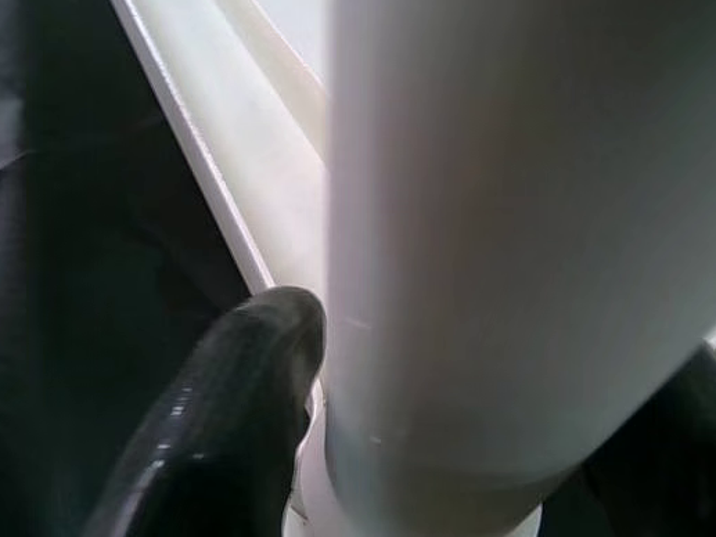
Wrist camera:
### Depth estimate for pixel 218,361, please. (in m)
0.07 m.

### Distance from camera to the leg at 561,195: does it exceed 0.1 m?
No.

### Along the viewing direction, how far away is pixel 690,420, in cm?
6 cm.

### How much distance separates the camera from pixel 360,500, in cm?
8 cm.

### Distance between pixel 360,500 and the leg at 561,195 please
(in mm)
48 mm.

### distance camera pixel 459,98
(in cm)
8 cm.

